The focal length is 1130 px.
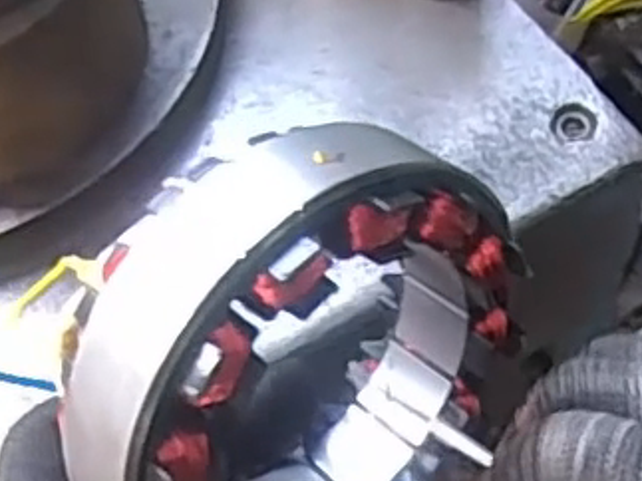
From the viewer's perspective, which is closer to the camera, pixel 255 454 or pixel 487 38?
pixel 255 454

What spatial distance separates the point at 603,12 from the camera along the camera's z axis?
1.978 feet

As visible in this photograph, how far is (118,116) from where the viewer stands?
1.505 feet

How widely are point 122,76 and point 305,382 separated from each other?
0.633 ft

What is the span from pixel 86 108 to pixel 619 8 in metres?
0.32

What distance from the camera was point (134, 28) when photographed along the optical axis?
479mm

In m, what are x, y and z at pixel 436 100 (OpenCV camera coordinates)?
(0.050, -0.061, 0.485)

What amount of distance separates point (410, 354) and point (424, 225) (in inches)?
2.39

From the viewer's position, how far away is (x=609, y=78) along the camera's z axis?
1.976 feet

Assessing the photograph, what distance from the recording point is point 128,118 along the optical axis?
18.17 inches

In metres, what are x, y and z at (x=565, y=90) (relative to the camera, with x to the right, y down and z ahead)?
(0.105, -0.065, 0.477)

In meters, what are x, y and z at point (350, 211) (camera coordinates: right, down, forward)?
(0.006, -0.006, 0.243)

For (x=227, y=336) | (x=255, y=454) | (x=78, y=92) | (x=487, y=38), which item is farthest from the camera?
(x=487, y=38)

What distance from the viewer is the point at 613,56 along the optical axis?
0.60m

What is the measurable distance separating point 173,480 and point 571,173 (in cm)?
26.5

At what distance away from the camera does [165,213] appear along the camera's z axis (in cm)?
25.0

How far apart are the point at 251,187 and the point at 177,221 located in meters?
0.02

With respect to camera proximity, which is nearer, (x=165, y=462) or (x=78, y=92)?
(x=165, y=462)

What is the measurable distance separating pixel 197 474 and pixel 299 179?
0.212ft

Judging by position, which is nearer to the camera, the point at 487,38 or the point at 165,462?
the point at 165,462

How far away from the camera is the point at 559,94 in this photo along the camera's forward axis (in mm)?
475

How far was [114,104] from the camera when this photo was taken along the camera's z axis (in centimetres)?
45.6

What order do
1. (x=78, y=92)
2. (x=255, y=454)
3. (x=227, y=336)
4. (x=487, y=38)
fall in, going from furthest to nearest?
(x=487, y=38), (x=78, y=92), (x=255, y=454), (x=227, y=336)
